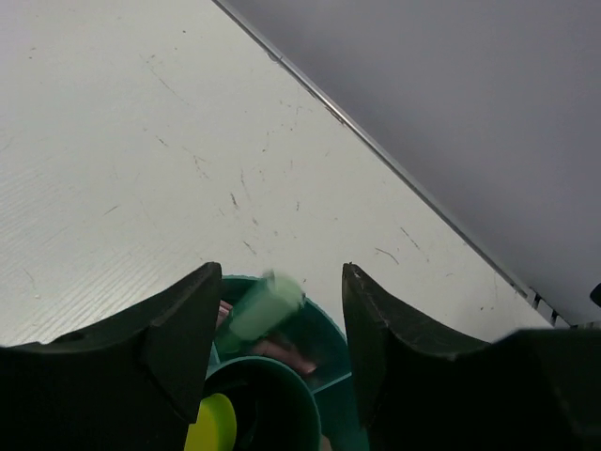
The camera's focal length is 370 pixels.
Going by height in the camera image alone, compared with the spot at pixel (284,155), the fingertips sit lower.
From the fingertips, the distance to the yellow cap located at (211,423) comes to 0.06 meters.
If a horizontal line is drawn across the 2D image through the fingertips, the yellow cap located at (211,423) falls below it.
